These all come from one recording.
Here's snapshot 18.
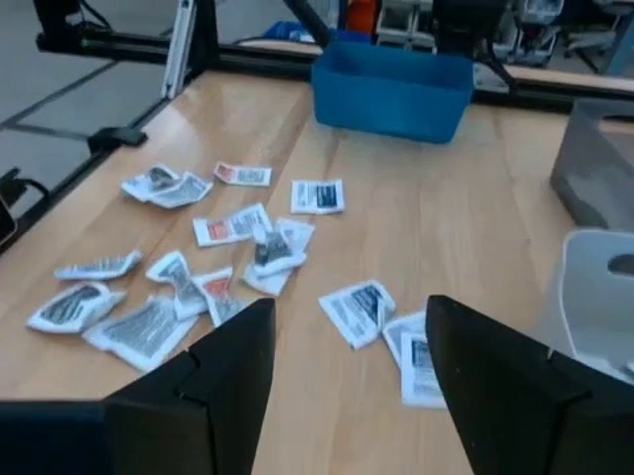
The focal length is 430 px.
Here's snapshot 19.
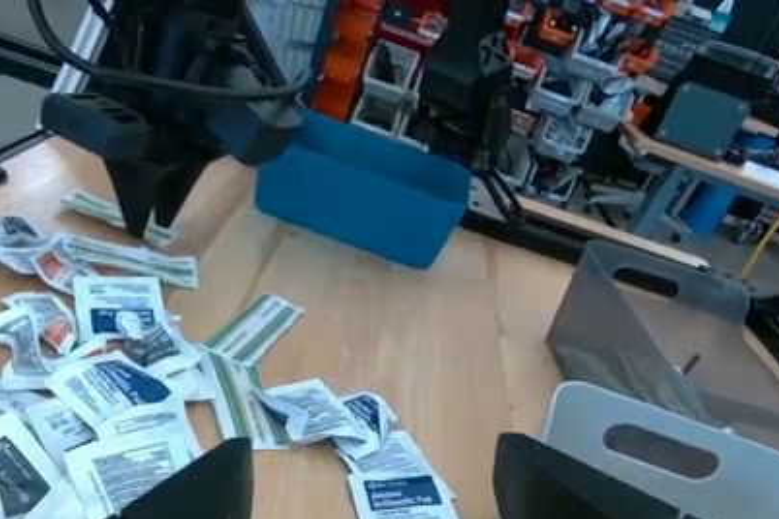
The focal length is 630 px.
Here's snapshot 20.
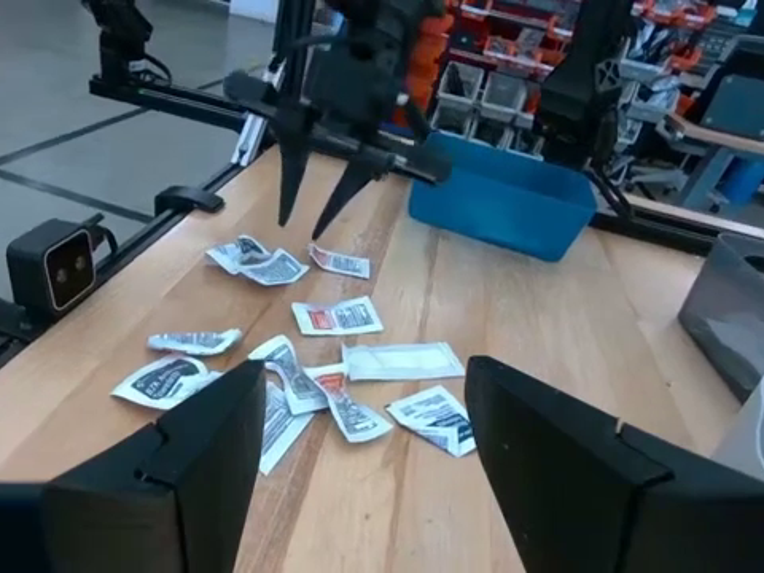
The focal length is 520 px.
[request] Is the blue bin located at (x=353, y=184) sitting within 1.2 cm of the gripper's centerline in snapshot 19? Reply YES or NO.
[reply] NO
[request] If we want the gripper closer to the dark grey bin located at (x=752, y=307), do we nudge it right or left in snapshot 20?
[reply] right
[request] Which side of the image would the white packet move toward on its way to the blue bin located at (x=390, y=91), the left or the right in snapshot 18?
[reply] right
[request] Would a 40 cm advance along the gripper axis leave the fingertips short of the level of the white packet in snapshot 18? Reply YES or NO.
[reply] NO
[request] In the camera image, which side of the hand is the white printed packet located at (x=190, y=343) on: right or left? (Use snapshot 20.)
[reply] left
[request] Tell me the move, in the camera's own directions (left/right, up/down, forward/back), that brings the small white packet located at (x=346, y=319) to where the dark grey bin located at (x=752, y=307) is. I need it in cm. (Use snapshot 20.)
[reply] right by 30.7 cm, up by 0.8 cm, forward by 0.3 cm
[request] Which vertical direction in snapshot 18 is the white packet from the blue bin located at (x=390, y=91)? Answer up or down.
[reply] down
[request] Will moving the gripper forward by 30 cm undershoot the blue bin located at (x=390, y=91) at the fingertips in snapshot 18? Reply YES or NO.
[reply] YES
